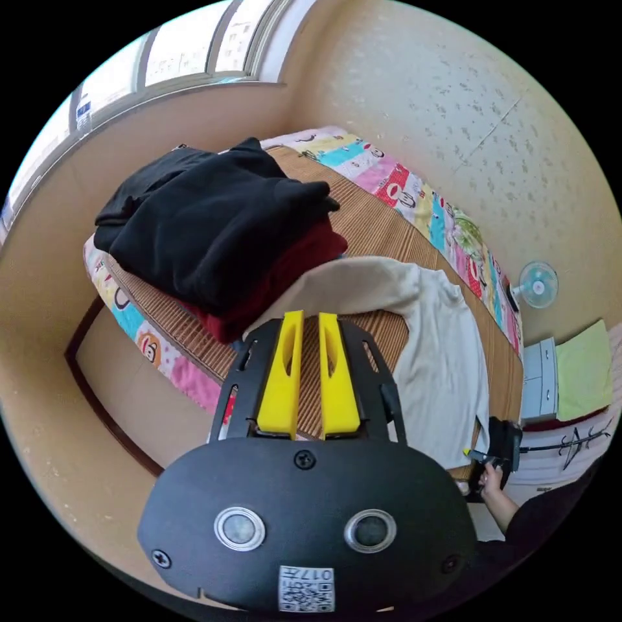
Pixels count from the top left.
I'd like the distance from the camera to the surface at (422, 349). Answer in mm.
445 mm
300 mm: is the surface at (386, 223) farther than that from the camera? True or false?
true
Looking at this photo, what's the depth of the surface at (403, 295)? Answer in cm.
45.2 cm
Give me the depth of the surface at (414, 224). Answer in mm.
683 mm
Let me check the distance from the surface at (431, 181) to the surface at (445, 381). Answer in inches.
54.9 in
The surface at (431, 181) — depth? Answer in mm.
963 mm
